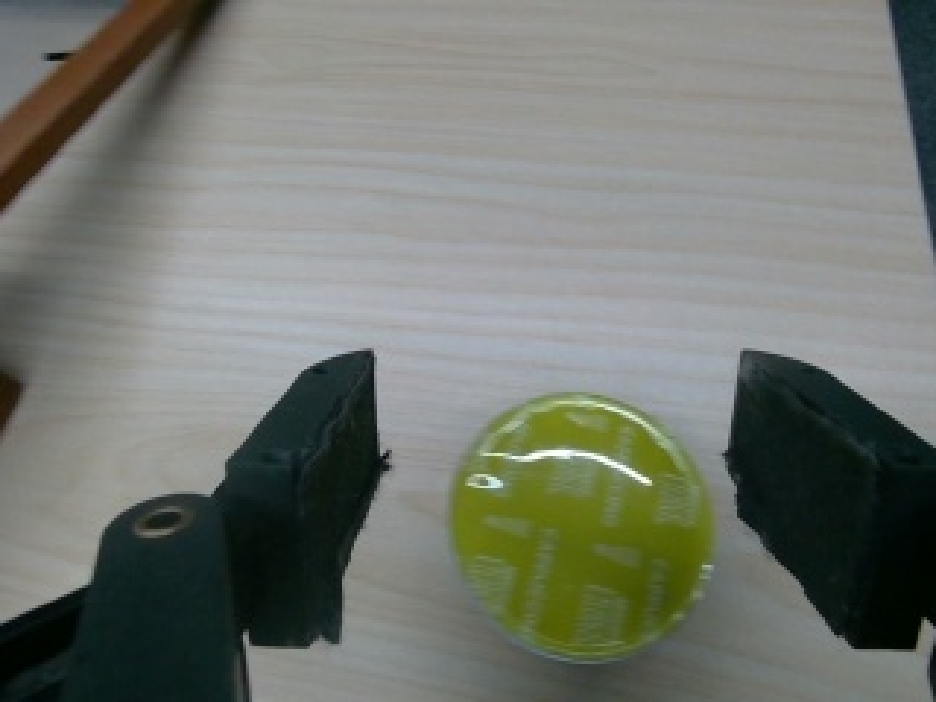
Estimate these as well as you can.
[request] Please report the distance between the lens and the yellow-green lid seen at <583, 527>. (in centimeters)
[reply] 12.6cm
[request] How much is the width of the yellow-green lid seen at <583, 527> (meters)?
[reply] 0.053m
